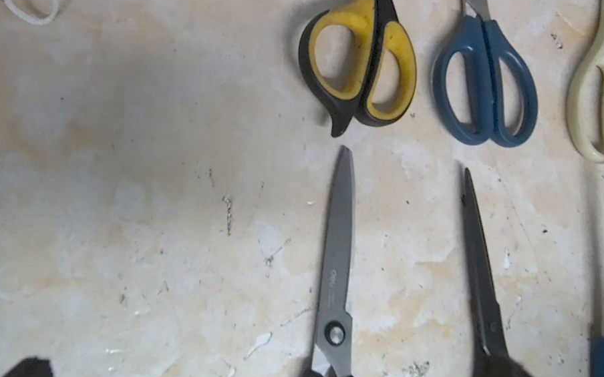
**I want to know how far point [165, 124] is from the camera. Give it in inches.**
Around 7.9 inches

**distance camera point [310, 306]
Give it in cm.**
Around 21.9 centimetres

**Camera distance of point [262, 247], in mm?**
Around 212 millimetres

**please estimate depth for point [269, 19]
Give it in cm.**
Around 22.0 centimetres

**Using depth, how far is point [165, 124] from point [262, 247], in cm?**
Around 7.0 centimetres

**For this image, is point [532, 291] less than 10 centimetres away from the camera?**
No

